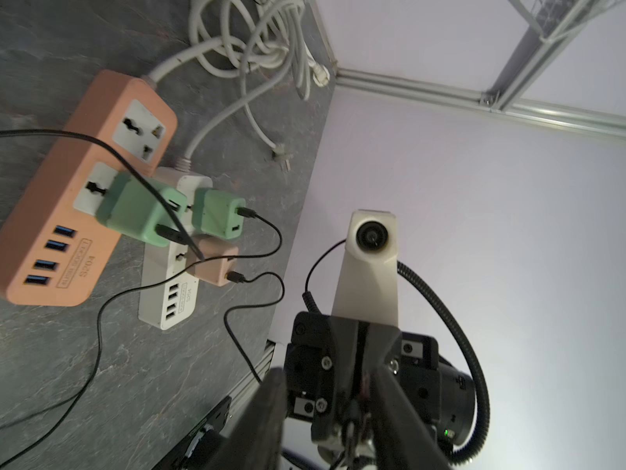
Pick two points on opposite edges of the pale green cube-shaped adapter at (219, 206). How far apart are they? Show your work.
Real span ≈ 4.4 cm
Edges: (213, 235), (223, 191)
Apparent span = sqrt((223 - 213)^2 + (235 - 191)^2) = 45 px
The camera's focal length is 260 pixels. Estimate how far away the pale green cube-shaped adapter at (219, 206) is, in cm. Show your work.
Distance = focal length * real span / apparent span = 260 * 4.4 / 45 = 25.4 cm
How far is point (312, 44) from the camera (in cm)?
49.5
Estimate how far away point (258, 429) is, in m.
0.066
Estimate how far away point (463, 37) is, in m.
0.484
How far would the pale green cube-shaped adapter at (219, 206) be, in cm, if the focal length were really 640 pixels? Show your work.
Distance = focal length * real span / apparent span = 640 * 4.4 / 45 = 62.6 cm
